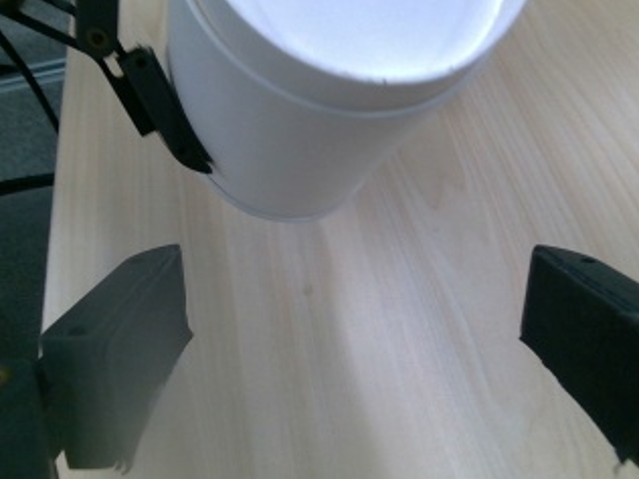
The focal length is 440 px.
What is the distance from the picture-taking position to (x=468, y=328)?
0.781ft

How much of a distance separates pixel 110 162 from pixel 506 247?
0.261 meters

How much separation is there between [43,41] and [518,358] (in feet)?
5.306

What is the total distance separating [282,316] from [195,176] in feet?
0.370

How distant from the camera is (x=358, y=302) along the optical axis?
247 millimetres

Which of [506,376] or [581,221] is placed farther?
[581,221]

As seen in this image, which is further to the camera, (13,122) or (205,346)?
(13,122)

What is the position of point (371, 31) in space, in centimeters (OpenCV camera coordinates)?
(0.9, -3.6, 7.6)

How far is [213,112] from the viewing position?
10.9cm

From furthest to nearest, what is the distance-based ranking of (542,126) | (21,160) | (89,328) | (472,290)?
1. (21,160)
2. (542,126)
3. (472,290)
4. (89,328)

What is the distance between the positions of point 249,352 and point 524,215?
0.182m

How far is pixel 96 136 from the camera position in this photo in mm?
308

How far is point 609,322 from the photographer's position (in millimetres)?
73

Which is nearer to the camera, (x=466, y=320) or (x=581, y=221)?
(x=466, y=320)

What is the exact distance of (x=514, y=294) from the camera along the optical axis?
9.67 inches

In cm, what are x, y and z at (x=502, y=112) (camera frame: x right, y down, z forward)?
(12.7, -8.8, 30.6)

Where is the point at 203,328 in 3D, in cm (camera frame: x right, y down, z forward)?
(-6.4, 4.9, 24.2)

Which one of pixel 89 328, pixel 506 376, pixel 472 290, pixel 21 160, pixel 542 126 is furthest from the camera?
pixel 21 160

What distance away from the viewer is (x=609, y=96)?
30.9 cm

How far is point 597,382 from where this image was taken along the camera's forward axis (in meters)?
0.077

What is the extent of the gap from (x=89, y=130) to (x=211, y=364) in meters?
0.196

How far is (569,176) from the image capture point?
280 mm
